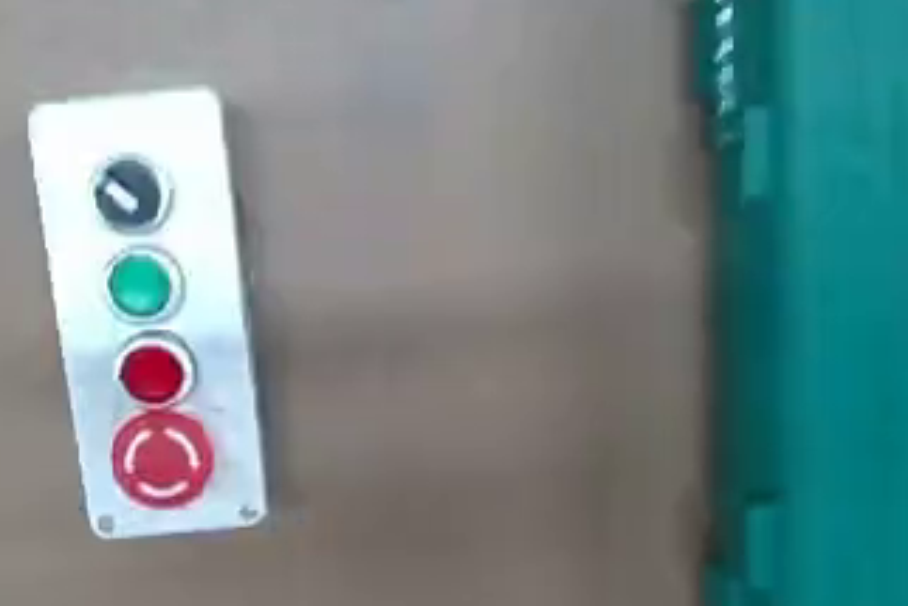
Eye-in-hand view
camera range to the green button at [139, 280] = 16 inches
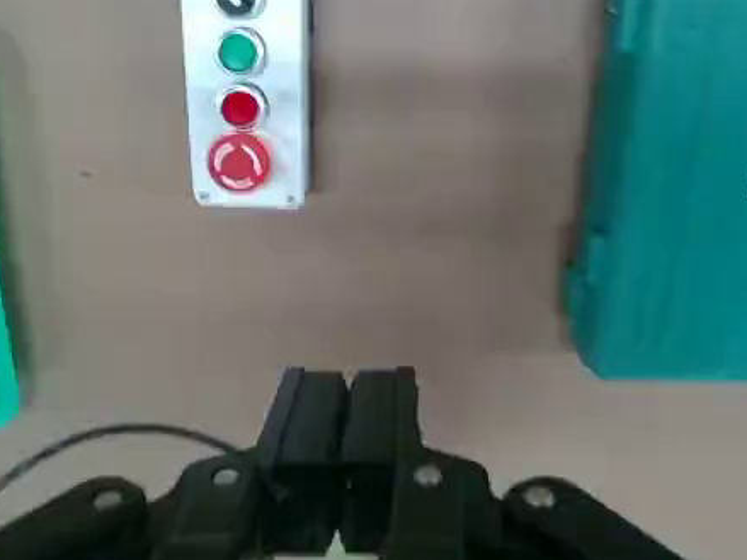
camera range to the green button at [240, 48] = 15 inches
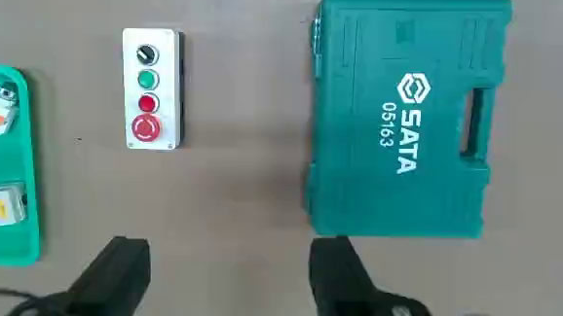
camera range to the green button at [148, 78] = 20 inches
